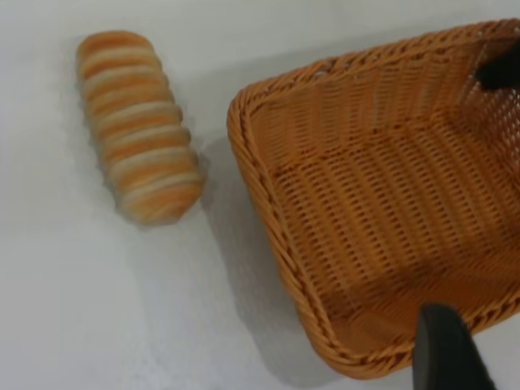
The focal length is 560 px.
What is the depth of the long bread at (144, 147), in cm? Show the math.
Real size ≈ 14.4 cm
Opposite edges: (106, 32), (169, 222)
Size in the image = √((169 − 106)² + (222 − 32)²) = 200 px
Distance from the camera = focal length × real size / size in the image = 560 × 14.4 / 200 = 40.3 cm
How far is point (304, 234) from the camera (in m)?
0.43
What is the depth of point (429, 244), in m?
0.46
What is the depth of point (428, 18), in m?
0.56
